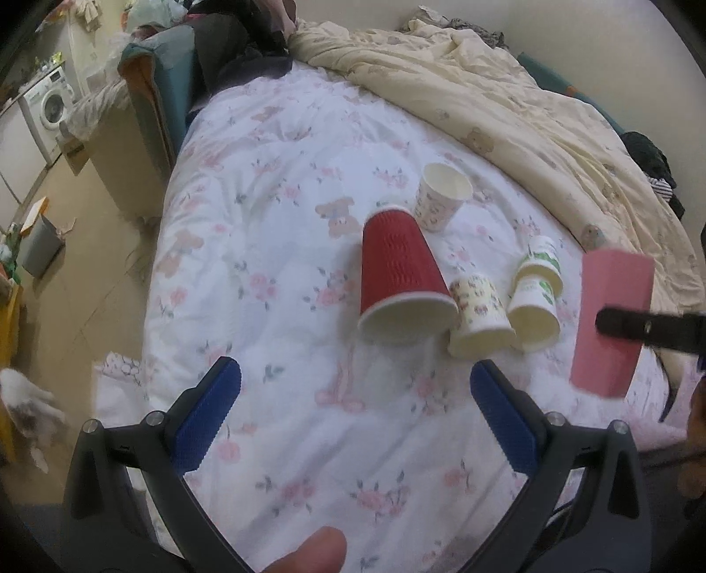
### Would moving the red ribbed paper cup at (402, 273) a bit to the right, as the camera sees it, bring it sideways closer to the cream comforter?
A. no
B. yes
B. yes

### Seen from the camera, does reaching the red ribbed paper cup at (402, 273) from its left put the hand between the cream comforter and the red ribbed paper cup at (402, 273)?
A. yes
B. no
B. no

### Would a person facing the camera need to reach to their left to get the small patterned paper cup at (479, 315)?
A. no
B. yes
B. yes

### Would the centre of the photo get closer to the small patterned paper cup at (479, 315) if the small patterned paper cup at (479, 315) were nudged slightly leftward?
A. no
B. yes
B. yes

